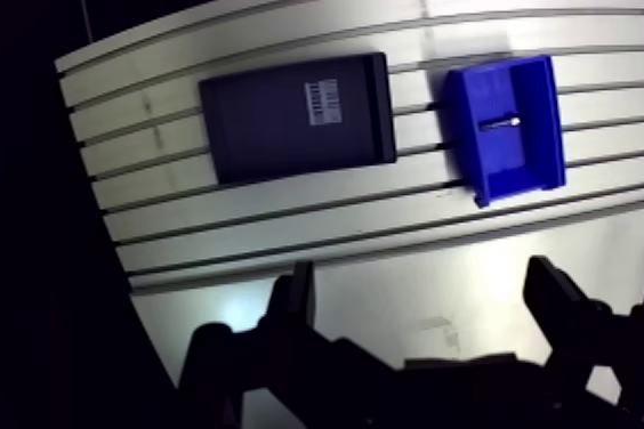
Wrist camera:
width of the small white label in scene (inches)	1.4
line length the blue bin seen at (515, 160) to the slotted aluminium table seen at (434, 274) (inches)	7.2
the small white label span (inches)	2.0
